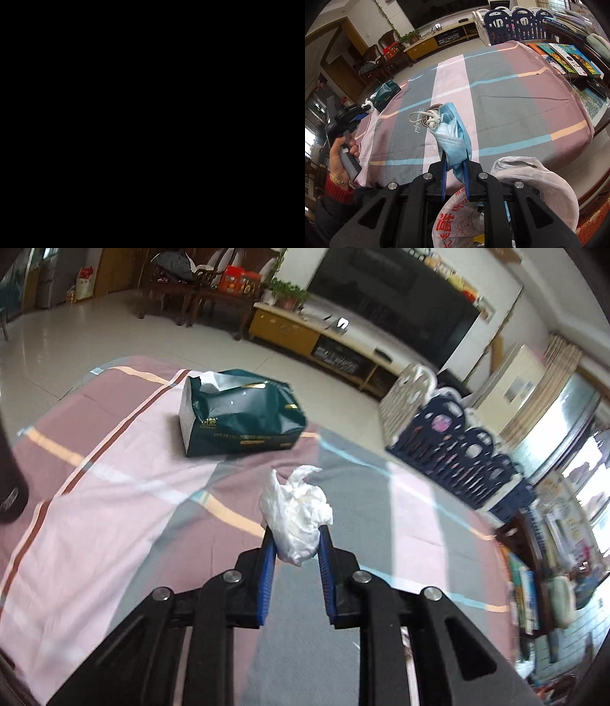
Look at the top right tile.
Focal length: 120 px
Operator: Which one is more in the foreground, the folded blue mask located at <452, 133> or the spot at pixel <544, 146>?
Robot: The folded blue mask located at <452, 133>
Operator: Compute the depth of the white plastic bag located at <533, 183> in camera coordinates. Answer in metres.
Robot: 0.154 metres
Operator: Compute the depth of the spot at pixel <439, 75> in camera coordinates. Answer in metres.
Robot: 0.452 metres
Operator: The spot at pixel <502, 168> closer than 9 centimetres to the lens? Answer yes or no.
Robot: No
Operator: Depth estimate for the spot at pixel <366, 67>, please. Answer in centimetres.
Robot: 191.7 centimetres
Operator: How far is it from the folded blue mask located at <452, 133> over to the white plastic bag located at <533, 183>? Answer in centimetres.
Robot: 17.4 centimetres
